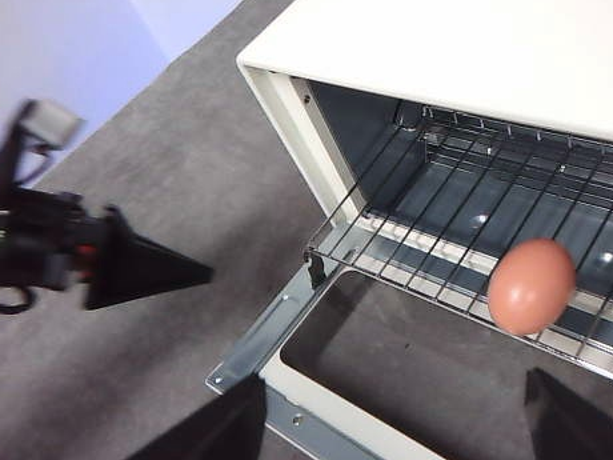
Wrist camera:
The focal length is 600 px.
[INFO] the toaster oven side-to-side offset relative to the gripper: 3.6 centimeters to the right.
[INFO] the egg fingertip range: 23.2 centimeters.
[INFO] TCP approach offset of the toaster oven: 18.3 centimeters.
